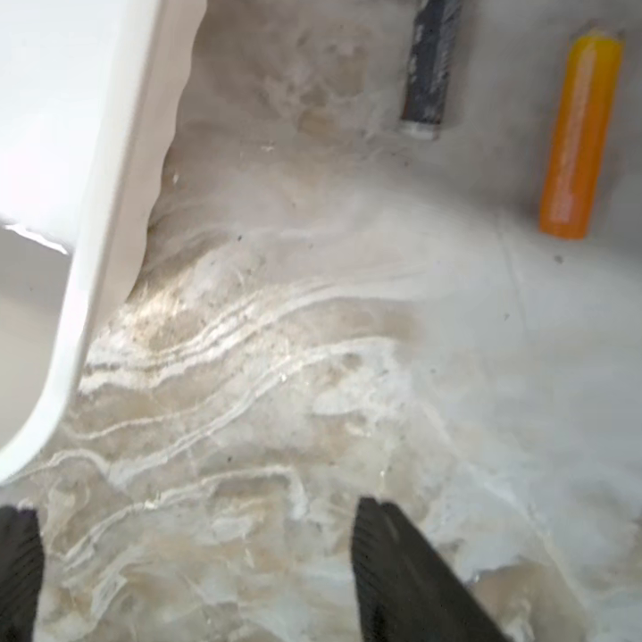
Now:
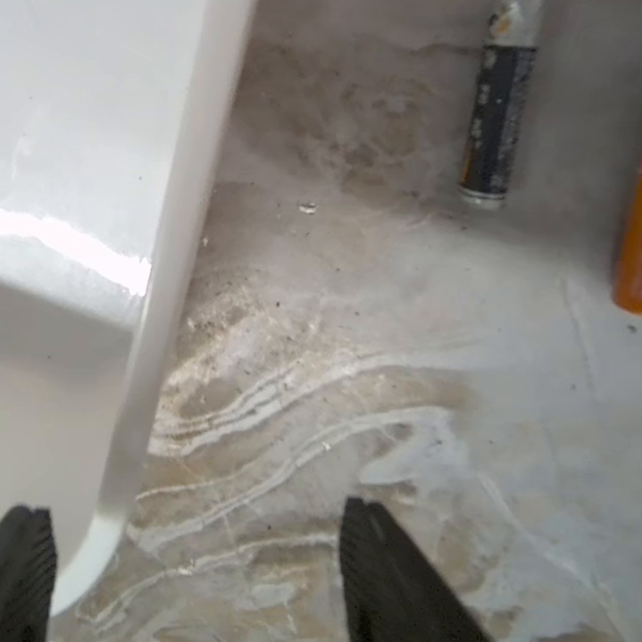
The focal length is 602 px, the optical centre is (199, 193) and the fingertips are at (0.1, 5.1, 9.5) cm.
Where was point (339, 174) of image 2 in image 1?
[295, 114]
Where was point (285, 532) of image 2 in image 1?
[244, 464]
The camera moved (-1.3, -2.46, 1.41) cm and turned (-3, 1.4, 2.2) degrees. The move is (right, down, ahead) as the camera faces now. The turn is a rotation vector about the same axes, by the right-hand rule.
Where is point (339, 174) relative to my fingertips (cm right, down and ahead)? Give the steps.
Match in image 1: (295, 114)
Lens distortion: small
Corrected for the turn = (295, 114) rotated by (3, -1.4, -2.2) degrees = (277, 79)
Disparity in y = 79 − 174 = -95 px
Pixels from centre = 79 − 193 = -114 px
Depth = (focal length × move down − pixels from centre × move ahead) / disparity = (602 × (-2.46) − (-114) × 1.41) / (-95) = (-1480.92 − (-160.74)) / (-95) = -1320.18 / (-95) = 13.9 cm
Right of the camera = (x − centre x) × depth / focal length = (339 − 199) × 13.9 / 602 = 3.2 cm
Down from the camera = (y − centre y) × depth / focal length = (174 − 193) × 13.9 / 602 = -0.4 cm
Offset = (right, down, depth) − fingertips = (3.2, -0.4, 13.9) − (0.1, 5.1, 9.5) = (3.1, -5.5, 4.4) cm
Between the fingers? no
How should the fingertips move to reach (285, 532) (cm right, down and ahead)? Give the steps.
Match in image 1: (244, 464)
Lens distortion: small
Corrected for the turn = (244, 464) rotated by (3, -1.4, -2.2) degrees = (238, 425)
Disparity in y = 425 − 532 = -107 px
Pixels from centre = 425 − 193 = 232 px
Depth = (focal length × move down − pixels from centre × move ahead) / disparity = (602 × (-2.46) − 232 × 1.41) / (-107) = (-1480.92 − 327.12) / (-107) = -1808.04 / (-107) = 16.9 cm
Right of the camera ≈ 2.4 cm
Down from the camera ≈ 8.9 cm
Offset = (right, down, depth) − fingertips = (2.4, 8.9, 16.9) − (0.1, 5.1, 9.5) = (2.3, 3.8, 7.4) cm
Between the fingers? no
